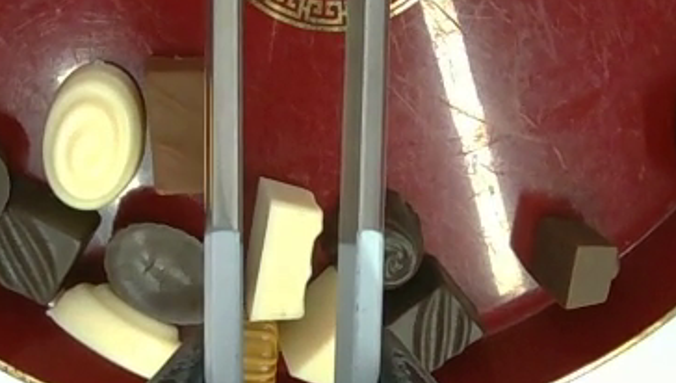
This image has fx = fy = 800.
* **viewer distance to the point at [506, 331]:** 25.2cm.
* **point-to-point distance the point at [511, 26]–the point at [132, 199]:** 11.5cm.
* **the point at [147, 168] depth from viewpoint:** 21.9cm.
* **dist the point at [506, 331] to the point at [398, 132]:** 7.4cm.
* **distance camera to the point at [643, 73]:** 23.5cm.
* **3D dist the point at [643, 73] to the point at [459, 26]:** 5.7cm.
